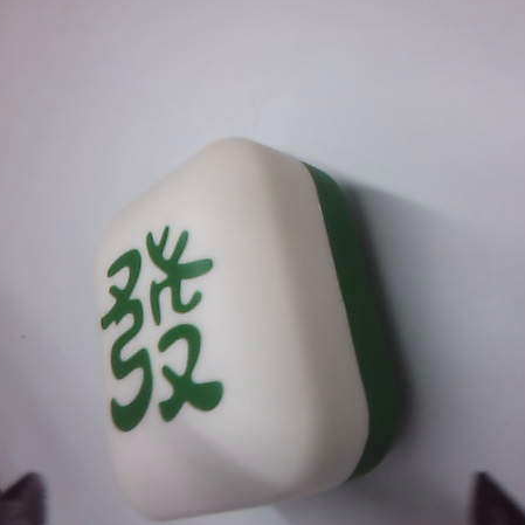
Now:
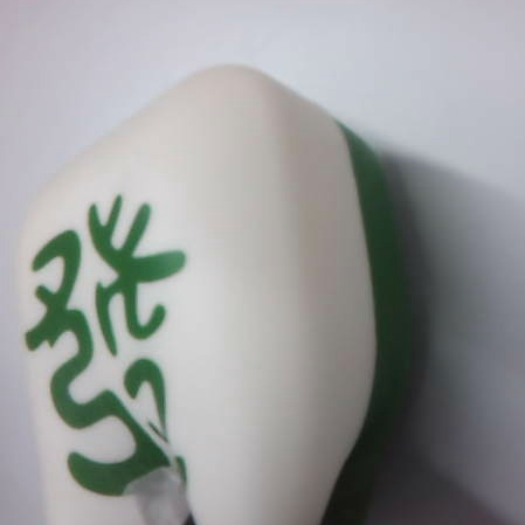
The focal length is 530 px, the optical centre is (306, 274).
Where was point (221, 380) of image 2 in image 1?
[266, 322]
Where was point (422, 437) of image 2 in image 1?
[410, 376]
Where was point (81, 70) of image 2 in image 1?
[129, 121]
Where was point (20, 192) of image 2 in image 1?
[80, 223]
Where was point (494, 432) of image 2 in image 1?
[459, 365]
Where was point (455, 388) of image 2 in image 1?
[431, 337]
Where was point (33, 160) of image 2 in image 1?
[90, 196]
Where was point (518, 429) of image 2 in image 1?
[475, 361]
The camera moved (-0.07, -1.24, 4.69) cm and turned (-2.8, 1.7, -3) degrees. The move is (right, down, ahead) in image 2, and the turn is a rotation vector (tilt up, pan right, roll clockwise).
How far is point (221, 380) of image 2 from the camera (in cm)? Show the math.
Match in image 1: (266, 322)
Lens distortion: small
With the camera's turn undone = (266, 322) rotated by (2.8, -1.7, 3) degrees = (249, 294)
Disparity in y = 294 - 380 = -86 px
Pixels from centre = 294 - 274 = 20 px
Depth = (focal length * move down - pixels from centre * move ahead) / disparity = (530 * (-1.24) - 20 * 4.69) / (-86) = (-657.2 - 93.8) / (-86) = -751 / (-86) = 8.7 cm
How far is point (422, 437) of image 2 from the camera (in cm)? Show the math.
Match in image 1: (410, 376)
Lens distortion: small
With the camera's turn undone = (410, 376) rotated by (2.8, -1.7, 3) degrees = (388, 354)
Disparity in y = 354 - 437 = -83 px
Pixels from centre = 354 - 274 = 80 px
Depth = (focal length * move down - pixels from centre * move ahead) / disparity = (530 * (-1.24) - 80 * 4.69) / (-83) = (-657.2 - 375.2) / (-83) = -1032.4 / (-83) = 12.4 cm
